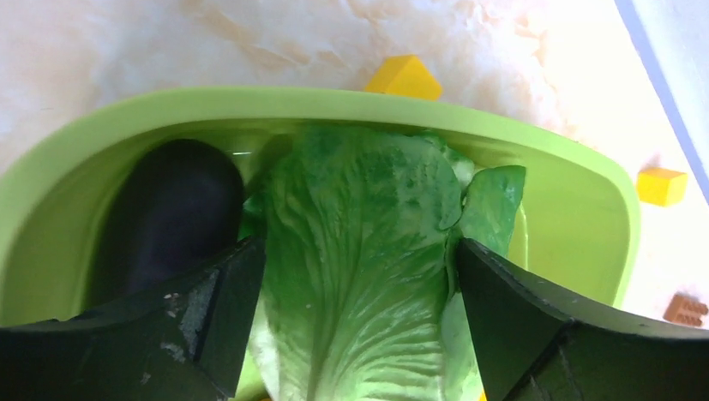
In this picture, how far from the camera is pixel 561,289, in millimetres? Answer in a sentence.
Pixel 561,289 appears at a camera distance of 93 millimetres.
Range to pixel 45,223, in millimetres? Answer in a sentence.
Pixel 45,223 lies at roughly 105 millimetres from the camera.
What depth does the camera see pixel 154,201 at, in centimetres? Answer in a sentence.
The estimated depth of pixel 154,201 from the camera is 13.1 centimetres.
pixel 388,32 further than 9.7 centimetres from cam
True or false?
true
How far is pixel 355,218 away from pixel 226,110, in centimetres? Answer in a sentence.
The distance separating pixel 355,218 and pixel 226,110 is roughly 4.9 centimetres.
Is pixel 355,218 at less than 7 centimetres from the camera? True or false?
false
